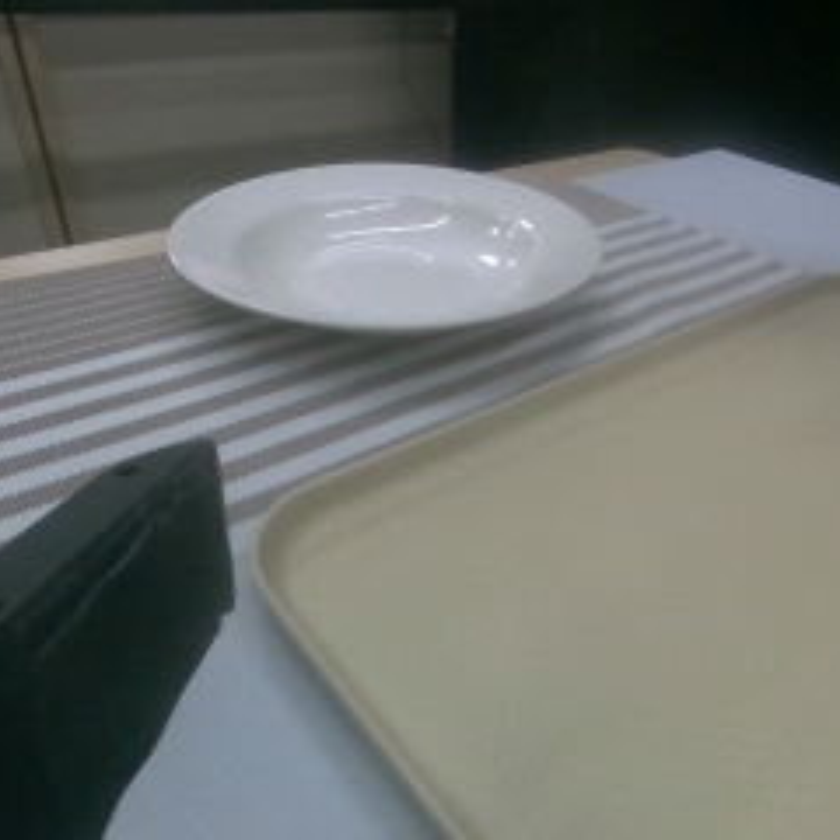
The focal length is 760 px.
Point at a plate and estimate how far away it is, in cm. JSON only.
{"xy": [397, 250], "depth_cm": 42.9}
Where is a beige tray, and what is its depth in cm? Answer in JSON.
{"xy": [603, 593], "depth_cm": 23.0}
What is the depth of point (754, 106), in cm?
101.1
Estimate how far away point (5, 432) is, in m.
0.28
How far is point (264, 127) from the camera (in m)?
1.53
